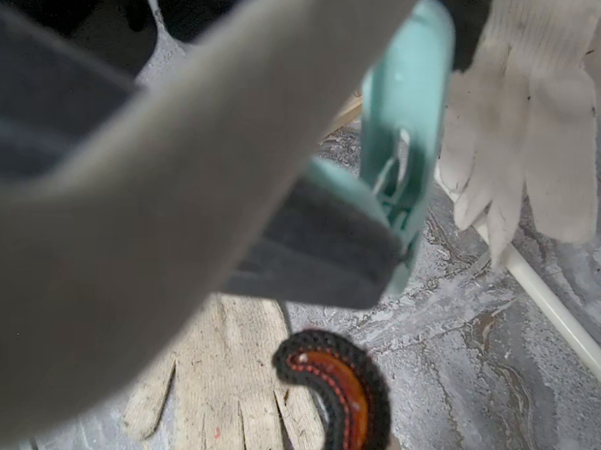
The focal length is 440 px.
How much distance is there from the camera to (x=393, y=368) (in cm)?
32.4

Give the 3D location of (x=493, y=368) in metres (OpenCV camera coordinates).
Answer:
(0.140, 0.097, 0.299)

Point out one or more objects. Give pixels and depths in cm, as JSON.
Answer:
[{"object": "cream knitted glove", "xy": [263, 421], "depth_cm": 32.3}]

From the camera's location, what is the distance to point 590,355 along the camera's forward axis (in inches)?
11.05

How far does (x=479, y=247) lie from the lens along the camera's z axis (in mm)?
349

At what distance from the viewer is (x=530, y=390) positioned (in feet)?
0.929

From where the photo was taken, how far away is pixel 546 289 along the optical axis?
0.314 meters

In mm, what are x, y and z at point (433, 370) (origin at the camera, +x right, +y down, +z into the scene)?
(99, 102, 313)

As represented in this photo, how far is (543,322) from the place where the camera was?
0.303 metres

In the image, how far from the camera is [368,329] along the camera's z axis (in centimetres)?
34.6

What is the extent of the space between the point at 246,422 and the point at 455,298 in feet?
0.602

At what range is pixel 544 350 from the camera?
29.3cm

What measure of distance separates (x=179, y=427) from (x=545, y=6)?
350mm
